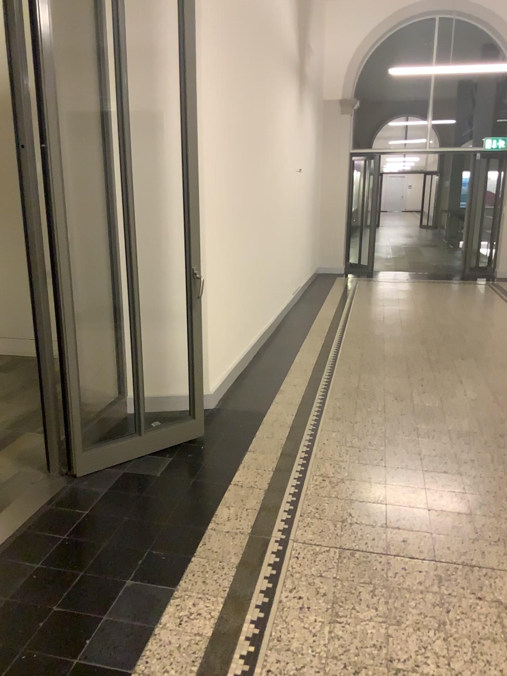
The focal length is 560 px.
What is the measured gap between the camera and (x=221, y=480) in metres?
2.98

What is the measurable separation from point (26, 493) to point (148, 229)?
5.67 ft

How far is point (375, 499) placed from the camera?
9.22 ft

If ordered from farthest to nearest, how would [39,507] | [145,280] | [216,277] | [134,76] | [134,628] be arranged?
[216,277]
[145,280]
[134,76]
[39,507]
[134,628]

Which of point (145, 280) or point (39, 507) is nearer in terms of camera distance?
point (39, 507)

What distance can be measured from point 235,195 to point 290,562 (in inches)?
113

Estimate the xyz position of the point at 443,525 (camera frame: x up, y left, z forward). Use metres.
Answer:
(-0.90, -0.89, 2.59)

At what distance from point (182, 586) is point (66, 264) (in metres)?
1.57

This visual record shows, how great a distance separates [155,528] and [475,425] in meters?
2.26

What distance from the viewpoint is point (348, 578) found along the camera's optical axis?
2238 millimetres

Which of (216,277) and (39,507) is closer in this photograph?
(39,507)

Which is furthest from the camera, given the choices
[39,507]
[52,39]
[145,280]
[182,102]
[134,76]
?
[145,280]

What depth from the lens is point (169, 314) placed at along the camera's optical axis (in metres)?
3.71

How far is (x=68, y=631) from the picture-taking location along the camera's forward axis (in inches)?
76.9

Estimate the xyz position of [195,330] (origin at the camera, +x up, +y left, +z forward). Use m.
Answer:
(0.00, 0.34, 3.32)

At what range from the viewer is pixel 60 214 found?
8.80 feet

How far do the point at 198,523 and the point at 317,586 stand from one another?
2.16 feet

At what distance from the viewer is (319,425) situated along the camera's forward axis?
3.71 m

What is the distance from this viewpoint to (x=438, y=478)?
302 centimetres

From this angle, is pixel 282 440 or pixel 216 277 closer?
pixel 282 440

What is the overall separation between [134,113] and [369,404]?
2515mm

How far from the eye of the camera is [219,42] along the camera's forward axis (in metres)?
3.85

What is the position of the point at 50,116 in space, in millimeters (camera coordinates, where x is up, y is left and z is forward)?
(976, 920, 2545)
